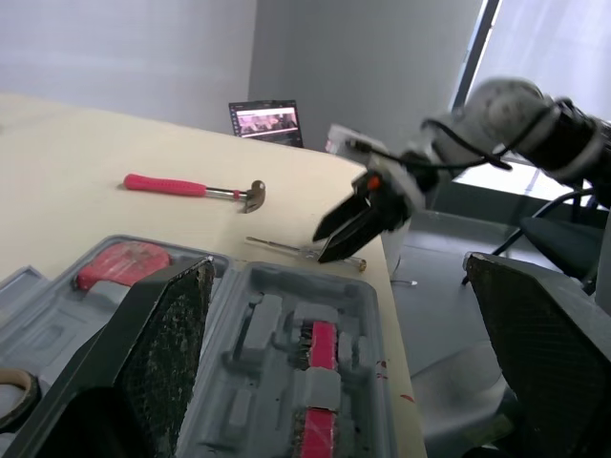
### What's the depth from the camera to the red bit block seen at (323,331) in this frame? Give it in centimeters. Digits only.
26.6

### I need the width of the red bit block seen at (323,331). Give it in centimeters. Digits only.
1.6

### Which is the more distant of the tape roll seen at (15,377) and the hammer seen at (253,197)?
hammer

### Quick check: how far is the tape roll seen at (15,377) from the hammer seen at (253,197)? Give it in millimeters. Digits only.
311

